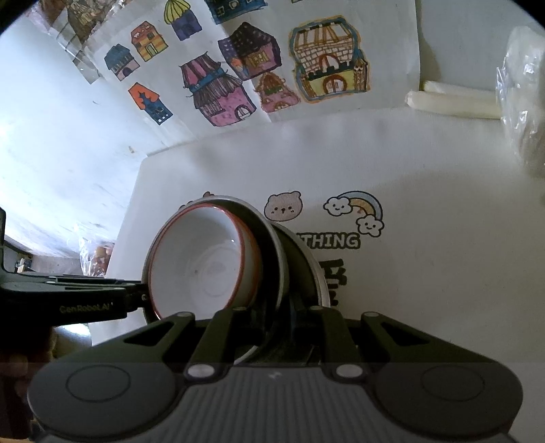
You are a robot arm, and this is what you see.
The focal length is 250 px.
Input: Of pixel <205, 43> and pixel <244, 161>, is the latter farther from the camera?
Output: Yes
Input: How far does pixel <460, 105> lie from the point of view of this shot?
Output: Pixel <460, 105> sits about 0.199 m away.
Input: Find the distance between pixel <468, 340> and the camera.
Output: 0.138 m, roughly.
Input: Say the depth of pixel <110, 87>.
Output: The depth is 0.259 m.
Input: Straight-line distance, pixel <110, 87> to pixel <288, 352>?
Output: Approximately 0.397 m.
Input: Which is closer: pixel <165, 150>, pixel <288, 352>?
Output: That's pixel <288, 352>.
